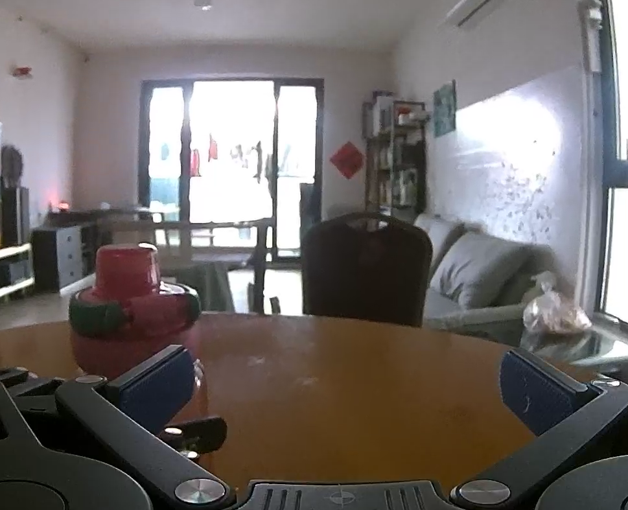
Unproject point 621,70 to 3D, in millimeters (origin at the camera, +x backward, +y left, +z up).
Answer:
(-1579, -1237, 760)

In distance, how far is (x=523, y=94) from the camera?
230.0 centimetres

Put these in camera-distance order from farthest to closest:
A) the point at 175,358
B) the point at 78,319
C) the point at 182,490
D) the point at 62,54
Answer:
the point at 62,54
the point at 78,319
the point at 175,358
the point at 182,490

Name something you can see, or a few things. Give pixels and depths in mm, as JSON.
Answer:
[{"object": "bottle", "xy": [133, 319], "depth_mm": 216}]

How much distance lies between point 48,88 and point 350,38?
304.0 centimetres

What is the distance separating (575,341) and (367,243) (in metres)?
0.941

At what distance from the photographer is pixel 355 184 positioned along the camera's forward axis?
492.3 centimetres

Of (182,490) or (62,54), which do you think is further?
(62,54)

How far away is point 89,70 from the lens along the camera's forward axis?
4.518 m

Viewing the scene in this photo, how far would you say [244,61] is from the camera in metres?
4.728

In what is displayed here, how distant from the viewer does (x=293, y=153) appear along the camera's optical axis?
4.862 meters

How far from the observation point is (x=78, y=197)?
458.2cm

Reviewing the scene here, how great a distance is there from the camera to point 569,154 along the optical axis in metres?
1.929

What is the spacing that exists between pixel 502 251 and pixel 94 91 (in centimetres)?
430.9

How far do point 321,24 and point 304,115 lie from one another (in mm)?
982

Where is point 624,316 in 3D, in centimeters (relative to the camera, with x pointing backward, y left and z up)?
(-168.3, -126.5, -25.5)

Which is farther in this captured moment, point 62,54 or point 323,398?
point 62,54

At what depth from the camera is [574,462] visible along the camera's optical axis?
0.064 m
